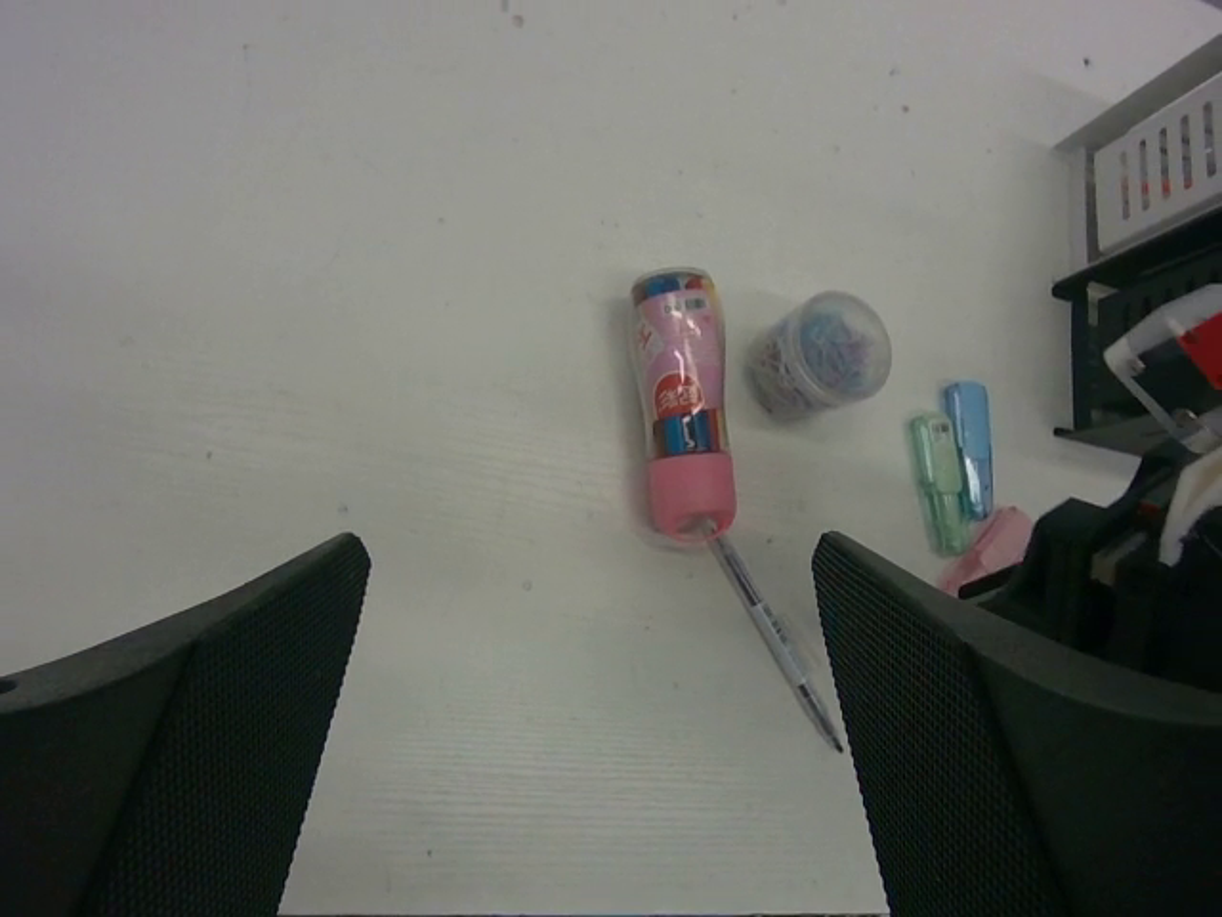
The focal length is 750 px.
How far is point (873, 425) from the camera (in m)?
0.442
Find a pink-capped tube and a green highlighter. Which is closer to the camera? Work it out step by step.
Pink-capped tube: at (676, 329), depth: about 36.4 cm
Green highlighter: at (940, 476), depth: about 43.5 cm
Depths: 36.4 < 43.5
Closer: pink-capped tube
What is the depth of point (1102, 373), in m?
0.472
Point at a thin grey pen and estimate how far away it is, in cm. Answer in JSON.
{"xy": [770, 625], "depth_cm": 39.2}
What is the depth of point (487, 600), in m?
0.355
